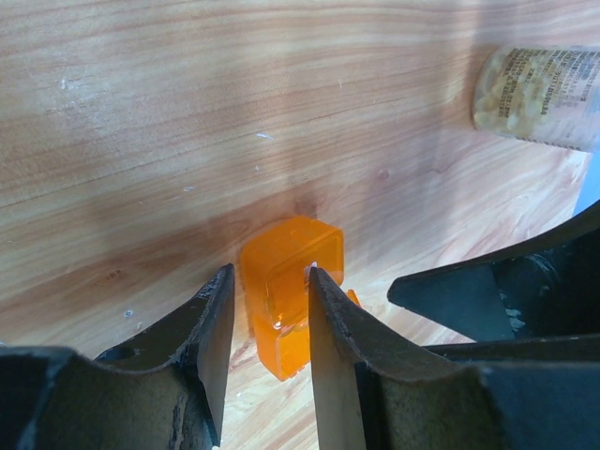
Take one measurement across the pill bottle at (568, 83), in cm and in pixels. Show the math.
Real size ~ 5.1 cm
Edge pixels: (568, 47), (568, 148)
Size in pixels = 148 - 47 = 101 px
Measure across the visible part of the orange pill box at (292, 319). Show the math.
Real size ~ 6.2 cm
Edge pixels: (292, 218), (292, 376)
Size in pixels = 376 - 218 = 158 px
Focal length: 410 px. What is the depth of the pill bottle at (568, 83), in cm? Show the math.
Distance from the camera = focal length * real size / size in pixels = 410 * 5.1 / 101 = 20.7 cm
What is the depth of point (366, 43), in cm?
16.0
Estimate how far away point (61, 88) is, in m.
0.097
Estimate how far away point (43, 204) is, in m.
0.103
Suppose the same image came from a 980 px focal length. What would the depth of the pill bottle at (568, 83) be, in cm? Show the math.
Distance from the camera = focal length * real size / size in pixels = 980 * 5.1 / 101 = 49.5 cm
